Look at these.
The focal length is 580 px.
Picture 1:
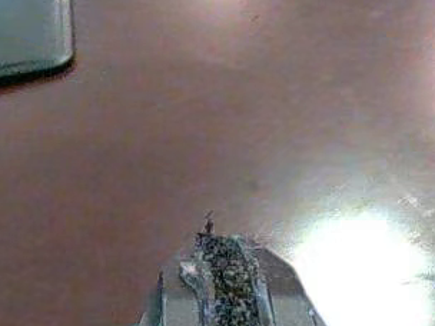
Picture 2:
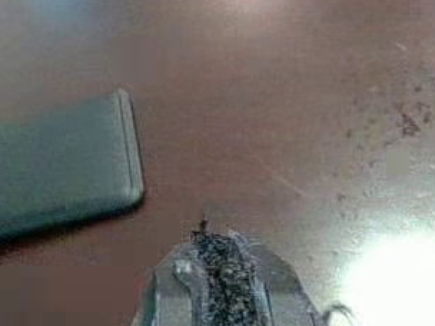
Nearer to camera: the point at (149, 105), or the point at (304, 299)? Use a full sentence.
Measured from the camera, the closer of the point at (149, 105) and the point at (304, 299) is the point at (304, 299).
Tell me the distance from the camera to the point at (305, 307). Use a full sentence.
Looking through the camera, the point at (305, 307) is about 0.084 m away.
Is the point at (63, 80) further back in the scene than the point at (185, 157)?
yep
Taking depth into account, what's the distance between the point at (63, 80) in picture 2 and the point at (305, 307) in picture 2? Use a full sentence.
The distance separating the point at (63, 80) in picture 2 and the point at (305, 307) in picture 2 is roughly 0.192 m.
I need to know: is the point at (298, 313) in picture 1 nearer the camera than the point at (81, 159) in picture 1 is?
yep
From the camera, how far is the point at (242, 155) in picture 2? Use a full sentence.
The point at (242, 155) in picture 2 is at a depth of 0.195 m.
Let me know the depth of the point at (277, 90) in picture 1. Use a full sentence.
The z-distance from the camera to the point at (277, 90) in picture 1 is 0.190 m.
